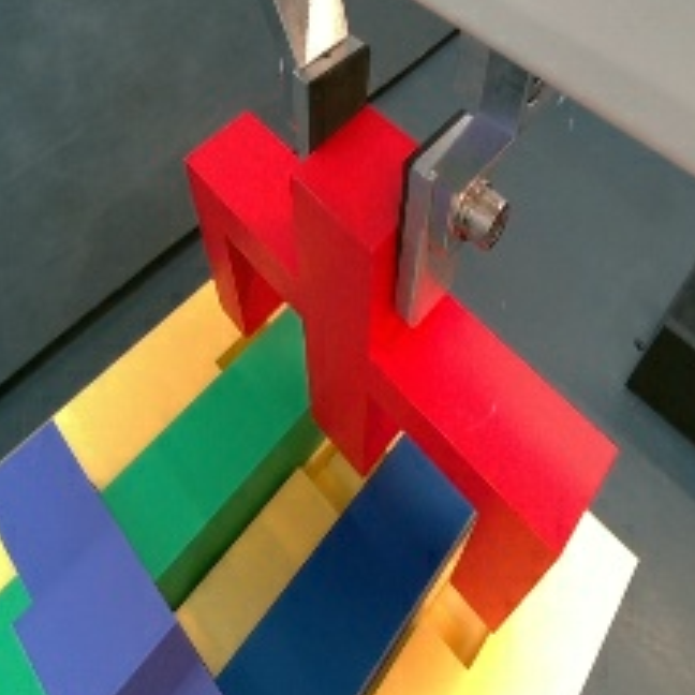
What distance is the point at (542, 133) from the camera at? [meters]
It's 0.449 meters away.

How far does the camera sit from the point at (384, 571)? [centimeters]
Approximately 18.6 centimeters.

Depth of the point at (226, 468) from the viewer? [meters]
It's roughly 0.201 meters from the lens.

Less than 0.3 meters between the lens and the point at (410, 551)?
yes

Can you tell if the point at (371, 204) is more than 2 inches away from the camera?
yes

